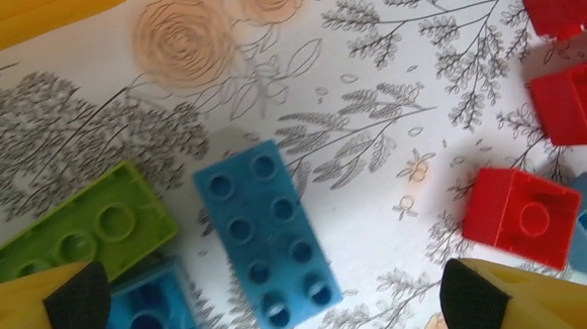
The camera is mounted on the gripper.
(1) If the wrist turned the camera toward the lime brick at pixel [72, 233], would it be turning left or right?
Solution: left
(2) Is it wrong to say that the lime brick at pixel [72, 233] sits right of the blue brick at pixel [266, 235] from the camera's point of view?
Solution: yes
